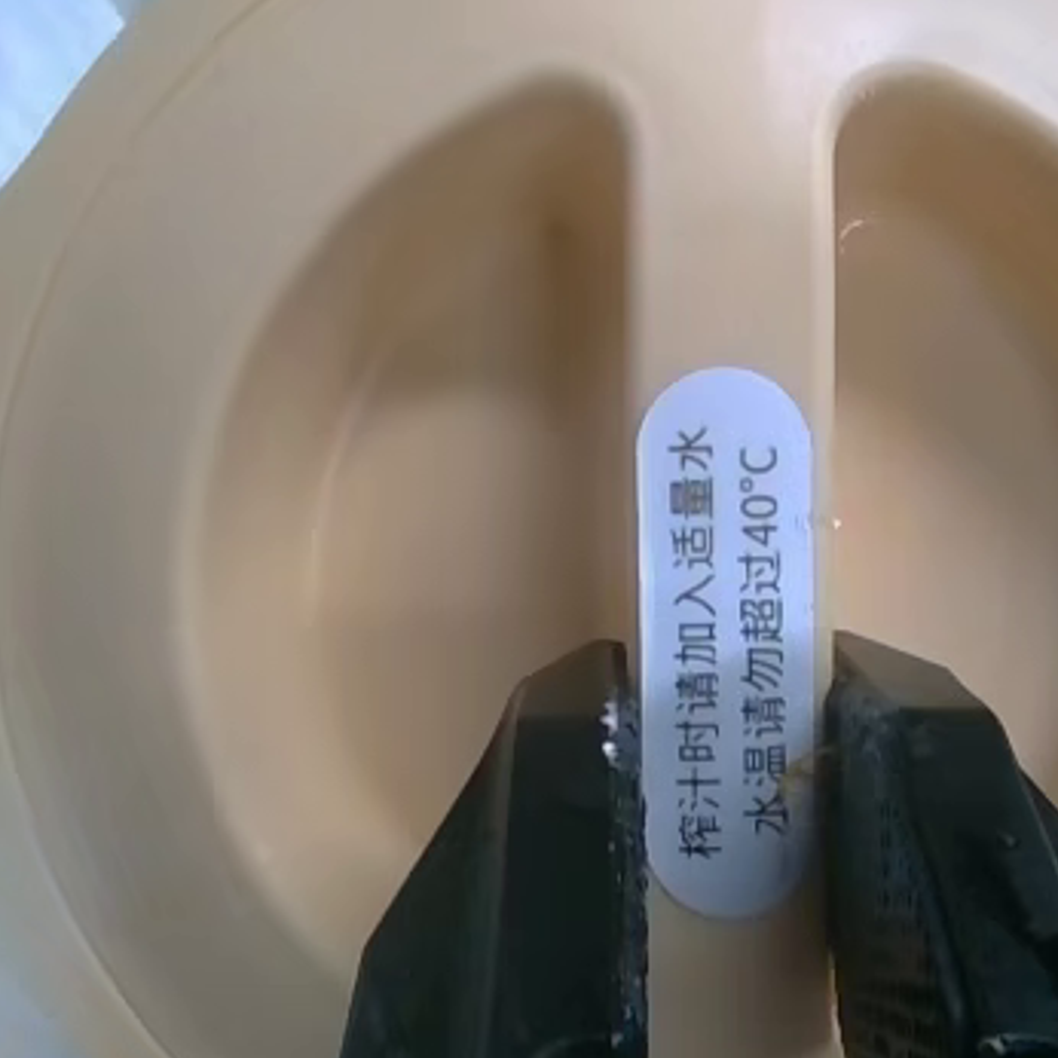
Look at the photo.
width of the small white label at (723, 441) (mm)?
13

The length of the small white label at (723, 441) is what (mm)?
42

